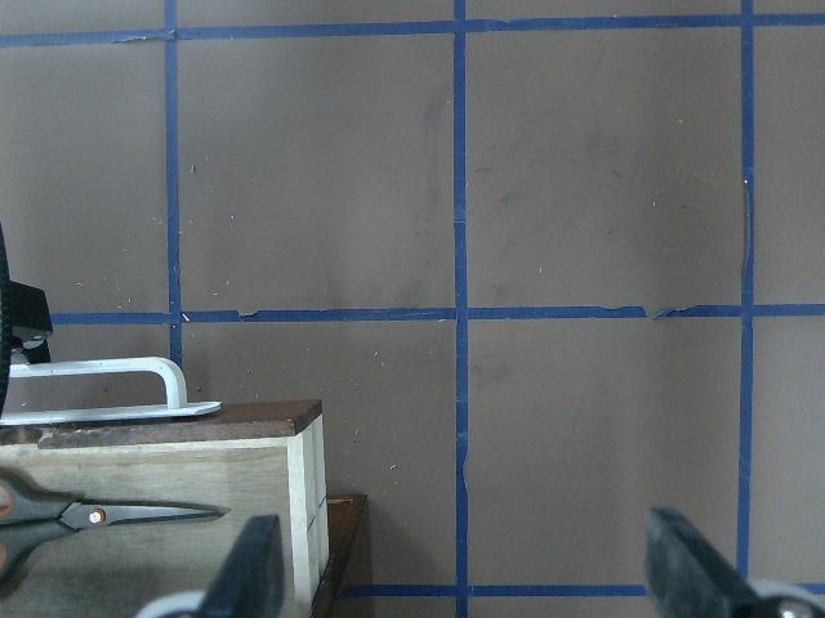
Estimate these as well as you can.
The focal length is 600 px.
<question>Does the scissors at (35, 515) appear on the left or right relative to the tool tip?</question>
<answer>left</answer>
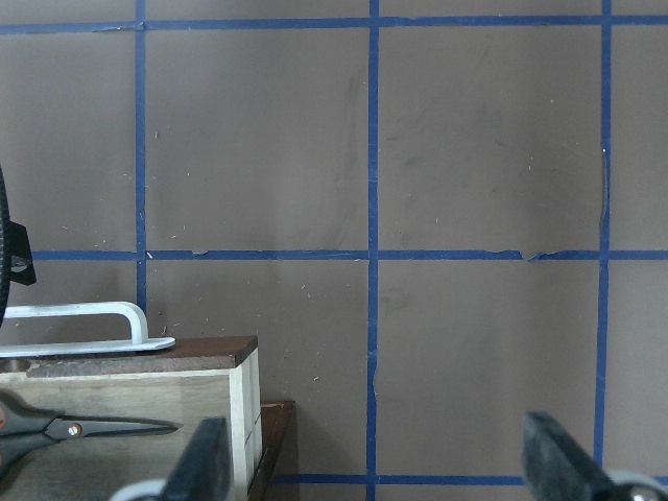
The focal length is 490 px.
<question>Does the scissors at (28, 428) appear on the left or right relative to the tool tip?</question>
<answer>left</answer>
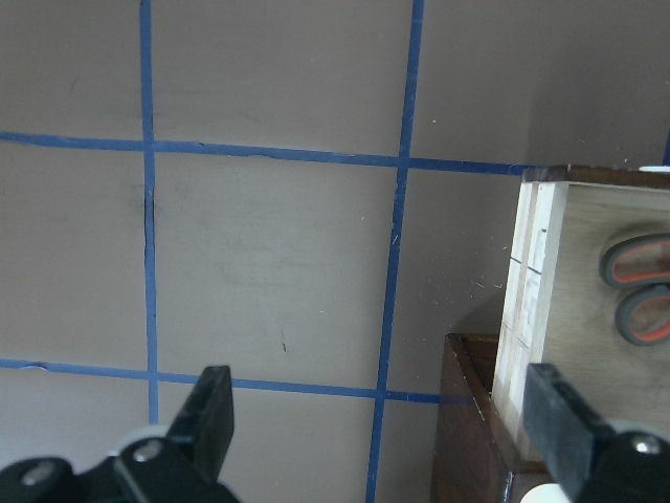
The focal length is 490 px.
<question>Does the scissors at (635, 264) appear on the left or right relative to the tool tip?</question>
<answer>right</answer>
